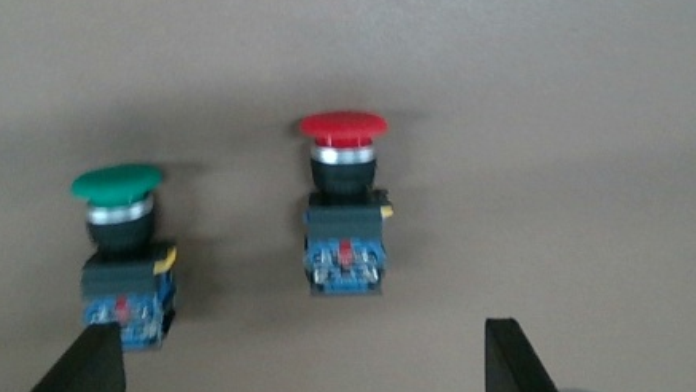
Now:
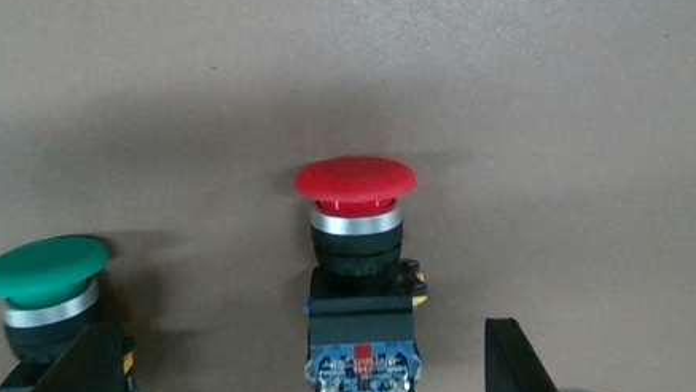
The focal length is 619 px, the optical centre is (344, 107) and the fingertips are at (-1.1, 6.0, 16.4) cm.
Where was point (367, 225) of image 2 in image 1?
[351, 157]
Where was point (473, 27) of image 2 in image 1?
[435, 19]
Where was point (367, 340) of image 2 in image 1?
[348, 239]
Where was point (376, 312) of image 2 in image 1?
[355, 220]
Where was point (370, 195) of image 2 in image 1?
[353, 134]
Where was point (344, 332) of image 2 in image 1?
[333, 234]
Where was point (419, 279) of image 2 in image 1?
[388, 201]
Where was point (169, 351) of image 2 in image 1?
[202, 251]
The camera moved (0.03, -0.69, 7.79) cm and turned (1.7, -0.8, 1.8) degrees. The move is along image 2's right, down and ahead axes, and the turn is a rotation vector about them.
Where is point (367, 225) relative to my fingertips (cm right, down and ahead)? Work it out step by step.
In image 1: (351, 157)
Lens distortion: small
With the camera's turn undone = (351, 157) rotated by (-1.7, 0.8, -1.8) degrees = (362, 175)
Shift in y = 175 − 225 = -50 px
Pixels from centre = 175 − 107 = 68 px
Depth = (focal length × move down − pixels from centre × move ahead) / shift = (619 × (-0.69) − 68 × 7.79) / (-50) = (-427.11 − 529.72) / (-50) = -956.83 / (-50) = 19.1 cm
Right of the camera = (x − centre x) × depth / focal length = (367 − 344) × 19.1 / 619 = 0.7 cm
Down from the camera = (y − centre y) × depth / focal length = (225 − 107) × 19.1 / 619 = 3.6 cm
From the fingertips = (right, down, depth) − fingertips = (0.7, 3.6, 19.1) − (-1.1, 6.0, 16.4) = (1.8, -2.4, 2.7) cm
Between the fingers? no
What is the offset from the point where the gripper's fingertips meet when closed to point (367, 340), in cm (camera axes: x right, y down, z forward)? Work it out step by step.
In image 1: (348, 239)
Lens distortion: small
With the camera's turn undone = (348, 239) rotated by (-1.7, 0.8, -1.8) degrees = (361, 258)
Shift in y = 258 − 340 = -82 px
Pixels from centre = 258 − 107 = 151 px
Depth = (focal length × move down − pixels from centre × move ahead) / shift = (619 × (-0.69) − 151 × 7.79) / (-82) = (-427.11 − 1176.29) / (-82) = -1603.4 / (-82) = 19.6 cm
Right of the camera = (x − centre x) × depth / focal length = (367 − 344) × 19.6 / 619 = 0.7 cm
Down from the camera = (y − centre y) × depth / focal length = (340 − 107) × 19.6 / 619 = 7.4 cm
From the fingertips = (right, down, depth) − fingertips = (0.7, 7.4, 19.6) − (-1.1, 6.0, 16.4) = (1.8, 1.4, 3.2) cm
Between the fingers? no
